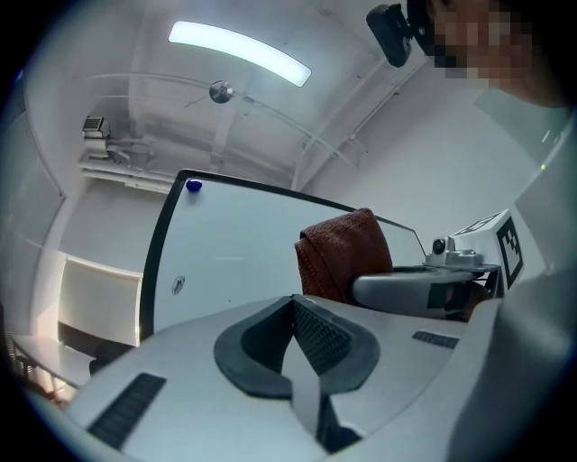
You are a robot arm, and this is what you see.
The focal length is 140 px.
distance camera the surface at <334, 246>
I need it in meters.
0.103m

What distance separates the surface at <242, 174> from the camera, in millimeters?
2391mm

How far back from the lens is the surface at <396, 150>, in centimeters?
131.2cm

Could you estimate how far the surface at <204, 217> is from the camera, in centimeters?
20.2cm

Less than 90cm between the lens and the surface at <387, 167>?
Nope

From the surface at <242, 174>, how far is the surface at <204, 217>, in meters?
2.537m

